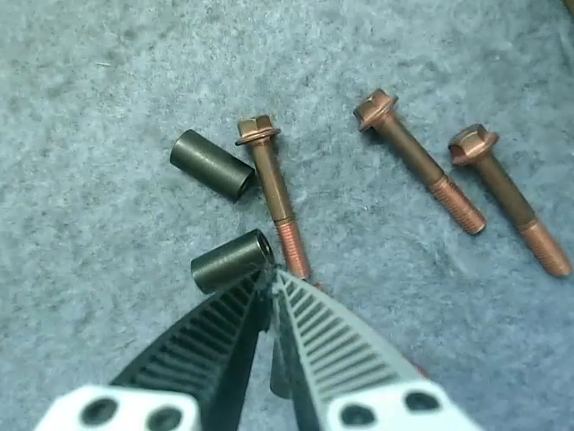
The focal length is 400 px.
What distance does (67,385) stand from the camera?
20.7 centimetres

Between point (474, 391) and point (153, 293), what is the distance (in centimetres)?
15.8

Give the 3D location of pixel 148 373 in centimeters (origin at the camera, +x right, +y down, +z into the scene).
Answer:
(-2.9, 3.2, 8.4)

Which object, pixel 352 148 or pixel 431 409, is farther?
pixel 352 148

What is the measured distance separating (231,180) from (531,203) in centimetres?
13.0

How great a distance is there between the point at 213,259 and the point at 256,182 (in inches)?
1.58

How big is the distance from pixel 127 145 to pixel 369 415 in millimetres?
164

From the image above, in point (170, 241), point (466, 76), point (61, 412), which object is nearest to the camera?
point (61, 412)

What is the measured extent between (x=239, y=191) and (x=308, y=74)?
0.198 ft

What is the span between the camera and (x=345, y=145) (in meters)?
0.181

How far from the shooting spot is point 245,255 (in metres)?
0.175

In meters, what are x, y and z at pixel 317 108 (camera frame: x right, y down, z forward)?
(0.013, -0.048, 0.181)

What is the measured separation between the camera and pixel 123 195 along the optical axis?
0.635 ft

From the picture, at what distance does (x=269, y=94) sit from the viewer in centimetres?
18.2

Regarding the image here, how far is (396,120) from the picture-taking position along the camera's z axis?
0.168 metres

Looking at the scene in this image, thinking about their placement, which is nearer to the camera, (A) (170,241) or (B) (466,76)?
(B) (466,76)

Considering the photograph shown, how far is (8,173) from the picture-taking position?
0.650ft

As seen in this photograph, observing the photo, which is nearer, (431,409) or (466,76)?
(431,409)

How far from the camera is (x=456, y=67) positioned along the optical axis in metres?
0.173

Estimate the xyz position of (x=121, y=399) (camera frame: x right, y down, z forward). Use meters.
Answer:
(-0.030, 0.033, 0.073)

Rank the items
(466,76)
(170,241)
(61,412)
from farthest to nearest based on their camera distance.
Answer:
(170,241) → (466,76) → (61,412)

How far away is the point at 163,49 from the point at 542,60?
16.4cm

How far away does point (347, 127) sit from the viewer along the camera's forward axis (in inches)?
7.09
